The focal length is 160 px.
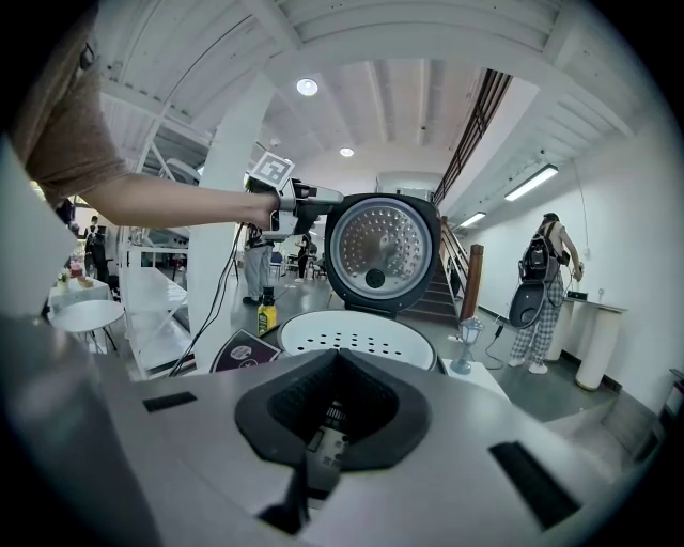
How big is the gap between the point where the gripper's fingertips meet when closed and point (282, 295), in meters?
3.420

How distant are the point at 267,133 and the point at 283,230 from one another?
8141 millimetres

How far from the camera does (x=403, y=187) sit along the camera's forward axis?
7.143m

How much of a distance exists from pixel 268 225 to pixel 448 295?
10.535 feet

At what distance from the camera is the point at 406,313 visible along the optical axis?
251.6 centimetres

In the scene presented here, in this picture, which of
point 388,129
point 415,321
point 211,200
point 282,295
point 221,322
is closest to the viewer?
point 211,200

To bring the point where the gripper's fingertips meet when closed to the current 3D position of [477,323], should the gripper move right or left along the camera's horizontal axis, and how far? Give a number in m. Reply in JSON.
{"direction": "right", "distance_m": 0.439}

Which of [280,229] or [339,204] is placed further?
[339,204]

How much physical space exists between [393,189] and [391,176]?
0.862 metres

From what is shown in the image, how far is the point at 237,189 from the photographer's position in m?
1.015

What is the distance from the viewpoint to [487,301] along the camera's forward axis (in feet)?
10.303

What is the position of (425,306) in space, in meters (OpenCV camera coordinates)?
(1.456, 0.613, 2.561)

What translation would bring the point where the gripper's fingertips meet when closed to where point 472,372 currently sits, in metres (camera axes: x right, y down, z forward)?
(0.460, 0.297, 0.302)

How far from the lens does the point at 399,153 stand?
6.014 meters

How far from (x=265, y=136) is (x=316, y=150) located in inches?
97.25

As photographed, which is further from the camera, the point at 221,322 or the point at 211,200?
the point at 221,322

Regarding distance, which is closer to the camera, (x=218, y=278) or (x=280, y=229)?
(x=280, y=229)

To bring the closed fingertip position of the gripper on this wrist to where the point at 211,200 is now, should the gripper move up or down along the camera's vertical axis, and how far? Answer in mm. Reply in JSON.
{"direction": "up", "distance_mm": 179}

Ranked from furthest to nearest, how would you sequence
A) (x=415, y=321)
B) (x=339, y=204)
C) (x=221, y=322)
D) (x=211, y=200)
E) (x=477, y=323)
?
(x=415, y=321)
(x=221, y=322)
(x=477, y=323)
(x=339, y=204)
(x=211, y=200)

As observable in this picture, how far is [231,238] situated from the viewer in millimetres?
1053

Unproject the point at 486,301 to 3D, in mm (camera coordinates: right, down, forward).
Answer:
(3628, 782, 3188)

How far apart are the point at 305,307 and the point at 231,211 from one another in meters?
2.651

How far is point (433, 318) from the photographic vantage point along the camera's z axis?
7.710 ft

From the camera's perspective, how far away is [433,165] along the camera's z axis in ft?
18.426

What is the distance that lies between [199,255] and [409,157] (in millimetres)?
8015

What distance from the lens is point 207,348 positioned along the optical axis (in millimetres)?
973

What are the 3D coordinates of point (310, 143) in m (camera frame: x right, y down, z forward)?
(-1.408, -5.827, 6.237)
